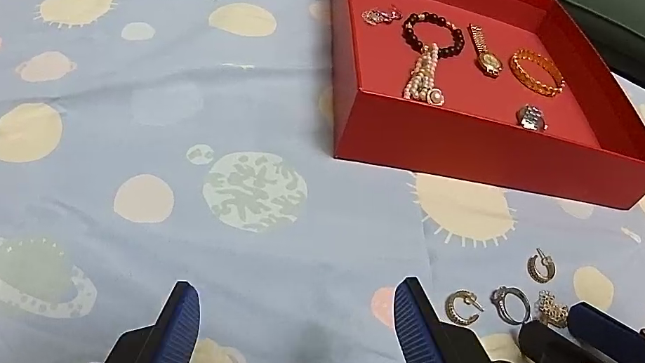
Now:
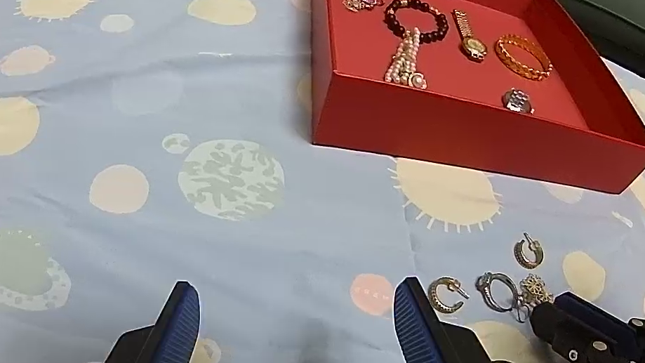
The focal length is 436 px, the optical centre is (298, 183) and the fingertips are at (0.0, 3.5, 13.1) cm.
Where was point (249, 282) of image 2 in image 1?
[271, 294]
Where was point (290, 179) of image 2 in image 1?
[312, 192]
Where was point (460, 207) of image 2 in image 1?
[477, 222]
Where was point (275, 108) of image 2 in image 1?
[296, 121]
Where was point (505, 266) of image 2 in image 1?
[519, 280]
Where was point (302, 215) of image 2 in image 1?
[323, 229]
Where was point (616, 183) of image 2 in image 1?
[626, 199]
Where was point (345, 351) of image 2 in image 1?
[364, 362]
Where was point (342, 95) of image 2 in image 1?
[365, 110]
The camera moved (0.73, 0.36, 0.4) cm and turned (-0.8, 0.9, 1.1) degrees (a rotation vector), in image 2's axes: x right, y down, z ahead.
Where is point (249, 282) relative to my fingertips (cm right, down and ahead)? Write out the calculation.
Same point in image 1: (271, 294)
Lens distortion: too large to triangulate
Depth ≈ 18.0 cm
Right of the camera = (x - centre x) · depth / focal length = (249 - 298) · 18.0 / 436 = -2.0 cm
Down from the camera = (y - centre y) · depth / focal length = (282 - 183) · 18.0 / 436 = 4.1 cm
Offset = (right, down, depth) - fingertips = (-2.0, 4.1, 18.0) - (0.0, 3.5, 13.1) = (-2.0, 0.6, 4.9) cm
Between the fingers? no
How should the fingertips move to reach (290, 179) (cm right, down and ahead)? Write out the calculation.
Same point in image 1: (312, 192)
Lens distortion: small
With the camera's turn undone = (312, 192) rotated by (0.8, -0.9, -1.1) degrees = (305, 186)
Disparity in x = 305 - 290 = 15 px
Pixels from centre = 305 - 298 = 7 px
Depth = (focal length · move right - pixels from centre · move ahead) / disparity = (436 · 0.73 - 7 · 0.4) / 15 = (318.28 - 2.8) / 15 = 315.48 / 15 = 21.0 cm
Right of the camera = (x - centre x) · depth / focal length = (290 - 298) · 21.0 / 436 = -0.4 cm
Down from the camera = (y - centre y) · depth / focal length = (179 - 183) · 21.0 / 436 = -0.2 cm
Offset = (right, down, depth) - fingertips = (-0.4, -0.2, 21.0) - (0.0, 3.5, 13.1) = (-0.4, -3.7, 7.9) cm
Between the fingers? no
